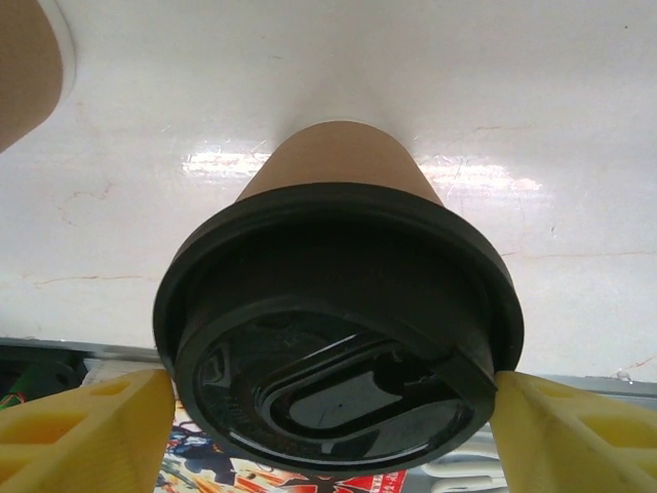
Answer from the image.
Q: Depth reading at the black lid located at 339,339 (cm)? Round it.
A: 8 cm.
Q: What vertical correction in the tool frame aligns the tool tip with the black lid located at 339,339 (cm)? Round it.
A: Up: 2 cm.
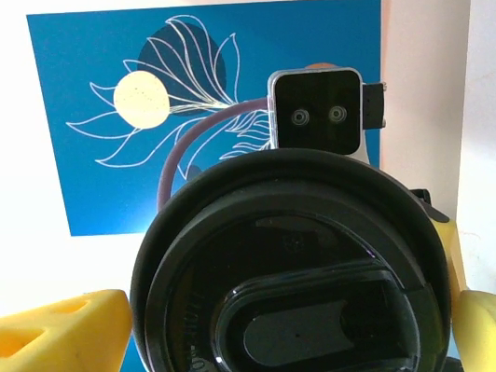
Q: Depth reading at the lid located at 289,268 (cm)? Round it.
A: 8 cm.
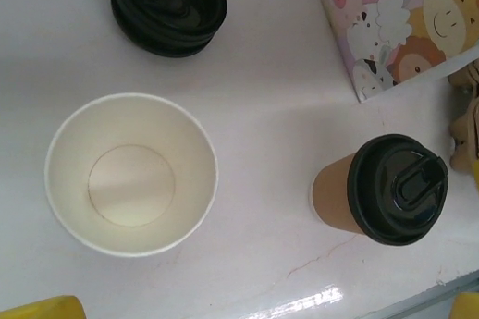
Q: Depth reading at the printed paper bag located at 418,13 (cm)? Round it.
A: 29 cm.
